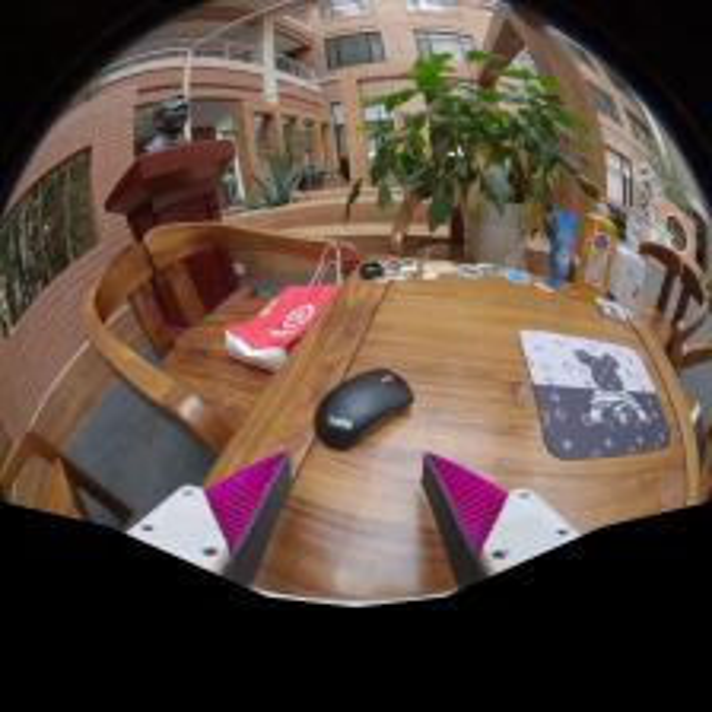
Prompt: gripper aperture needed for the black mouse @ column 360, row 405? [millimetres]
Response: That'd be about 50 millimetres.

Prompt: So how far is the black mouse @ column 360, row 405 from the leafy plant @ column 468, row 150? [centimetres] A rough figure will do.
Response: ~88 centimetres

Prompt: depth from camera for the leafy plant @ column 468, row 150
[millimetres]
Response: Roughly 648 millimetres from the viewpoint.

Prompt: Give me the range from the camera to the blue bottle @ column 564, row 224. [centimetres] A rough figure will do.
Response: I'd say 37 centimetres.

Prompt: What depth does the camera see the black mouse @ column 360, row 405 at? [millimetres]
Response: Around 241 millimetres.

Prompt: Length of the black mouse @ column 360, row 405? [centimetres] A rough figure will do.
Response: I'd put the black mouse @ column 360, row 405 at 9 centimetres.

